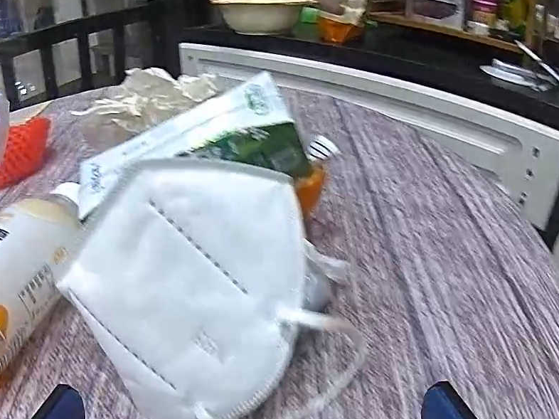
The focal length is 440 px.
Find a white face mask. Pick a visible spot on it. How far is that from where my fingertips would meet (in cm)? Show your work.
Where the fingertips would meet: at (259, 390), depth ≈ 12.9 cm
White face mask: at (183, 276), depth ≈ 17.1 cm
Forward = object depth − fingertip depth = 17.1 − 12.9 = 4.2 cm
Right of the fingertips ≈ -3.0 cm
Down from the fingertips ≈ -3.4 cm
Distance = √(forward² + right² + down²) = √(4.2² + (-3.0)² + (-3.4)²) = 6.2 cm
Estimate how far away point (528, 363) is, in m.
0.201
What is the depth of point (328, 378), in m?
0.204
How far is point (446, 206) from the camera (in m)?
0.321
